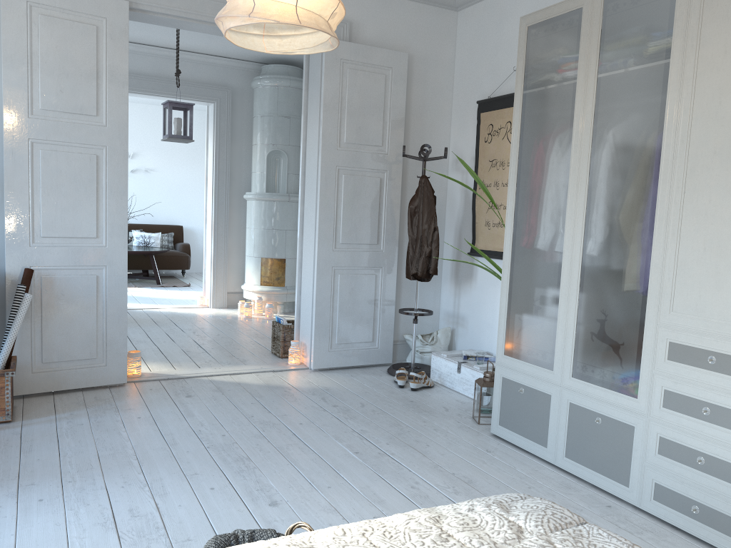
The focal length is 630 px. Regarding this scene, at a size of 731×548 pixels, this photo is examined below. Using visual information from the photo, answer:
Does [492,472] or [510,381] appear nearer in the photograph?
[492,472]

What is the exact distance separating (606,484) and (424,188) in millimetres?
2398

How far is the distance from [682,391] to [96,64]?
350 cm

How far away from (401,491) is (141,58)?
227 inches

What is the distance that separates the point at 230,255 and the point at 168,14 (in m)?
3.72

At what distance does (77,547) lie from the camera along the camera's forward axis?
2.11m

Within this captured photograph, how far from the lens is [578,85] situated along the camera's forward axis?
2.85m

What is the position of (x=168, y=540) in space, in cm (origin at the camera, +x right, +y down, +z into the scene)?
(-68, 88, 219)

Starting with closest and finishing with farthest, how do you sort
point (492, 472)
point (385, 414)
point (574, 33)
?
point (492, 472) → point (385, 414) → point (574, 33)

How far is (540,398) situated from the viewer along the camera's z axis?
309cm

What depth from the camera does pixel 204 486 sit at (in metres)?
2.62

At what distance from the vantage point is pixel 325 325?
15.1 ft

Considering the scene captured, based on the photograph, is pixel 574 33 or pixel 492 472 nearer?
pixel 492 472

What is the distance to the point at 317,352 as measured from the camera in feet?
15.1

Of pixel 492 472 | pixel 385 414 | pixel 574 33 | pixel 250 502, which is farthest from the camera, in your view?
pixel 574 33

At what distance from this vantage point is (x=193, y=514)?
2392mm

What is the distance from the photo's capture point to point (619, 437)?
267cm

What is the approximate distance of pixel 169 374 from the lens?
431cm

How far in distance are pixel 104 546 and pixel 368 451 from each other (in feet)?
4.34

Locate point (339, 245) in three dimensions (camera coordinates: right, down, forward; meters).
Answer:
(-0.19, -0.29, 4.59)

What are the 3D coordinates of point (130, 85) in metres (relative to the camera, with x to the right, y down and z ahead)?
(-2.46, -2.10, 6.62)

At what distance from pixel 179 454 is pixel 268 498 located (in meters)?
0.63

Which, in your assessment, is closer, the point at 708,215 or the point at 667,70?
the point at 708,215
